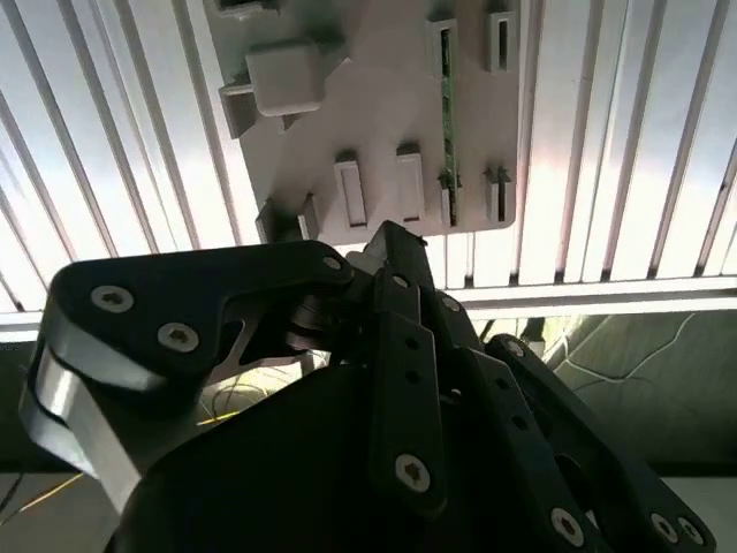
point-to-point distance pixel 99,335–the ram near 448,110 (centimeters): 29.0
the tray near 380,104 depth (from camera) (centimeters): 32.7
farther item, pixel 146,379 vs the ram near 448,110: ram near 448,110
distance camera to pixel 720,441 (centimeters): 169.7
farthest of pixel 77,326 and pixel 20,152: pixel 20,152
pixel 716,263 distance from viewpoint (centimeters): 38.9
